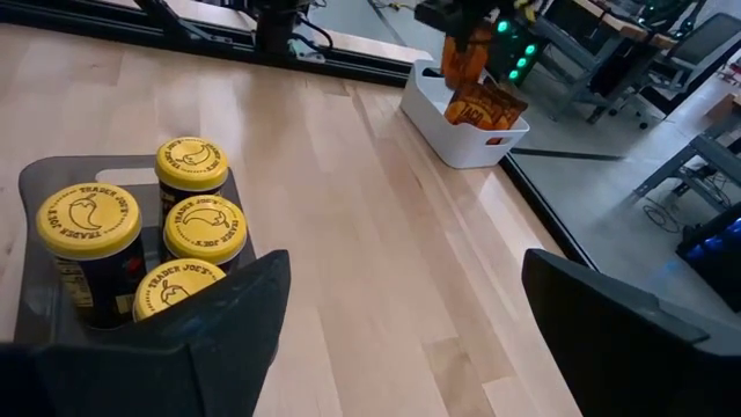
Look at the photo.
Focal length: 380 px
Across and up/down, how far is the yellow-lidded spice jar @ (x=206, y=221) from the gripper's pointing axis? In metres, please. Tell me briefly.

It's 0.116 m left and 0.038 m down.

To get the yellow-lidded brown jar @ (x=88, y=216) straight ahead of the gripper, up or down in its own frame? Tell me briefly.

It's down in the gripper's frame.

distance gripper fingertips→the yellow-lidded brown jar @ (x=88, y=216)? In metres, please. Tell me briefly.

About 0.206 m.

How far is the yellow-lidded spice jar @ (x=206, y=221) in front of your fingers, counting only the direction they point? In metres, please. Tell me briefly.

0.127 m.

